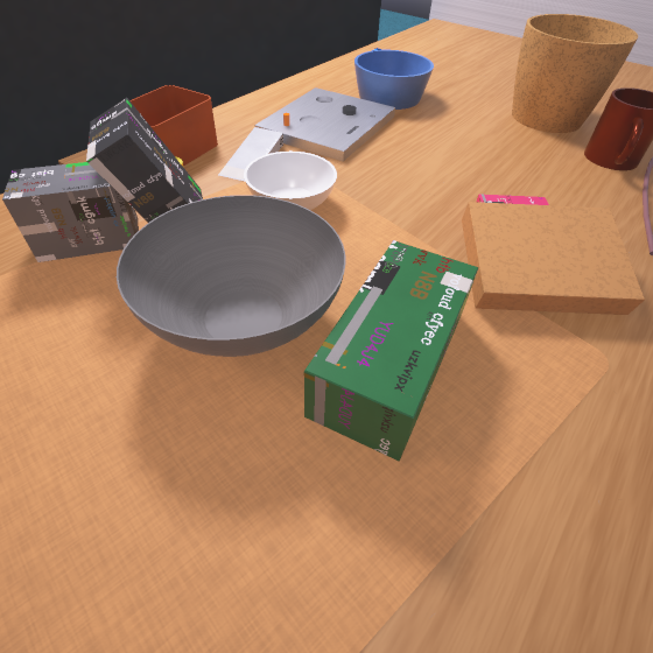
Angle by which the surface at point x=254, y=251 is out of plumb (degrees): 44
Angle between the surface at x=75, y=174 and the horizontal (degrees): 0
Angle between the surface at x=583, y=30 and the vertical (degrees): 4
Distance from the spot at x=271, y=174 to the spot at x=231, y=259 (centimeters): 16.2
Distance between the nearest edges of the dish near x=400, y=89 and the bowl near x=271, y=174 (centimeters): 23.9
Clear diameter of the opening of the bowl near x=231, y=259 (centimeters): 16.5
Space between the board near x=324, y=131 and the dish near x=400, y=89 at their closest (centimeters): 1.3
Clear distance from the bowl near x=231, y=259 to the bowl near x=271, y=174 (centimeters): 5.8
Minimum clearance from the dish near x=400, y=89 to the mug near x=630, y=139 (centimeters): 24.6
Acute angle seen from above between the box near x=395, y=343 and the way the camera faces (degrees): 25
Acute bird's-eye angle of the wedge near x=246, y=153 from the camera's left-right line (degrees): 70
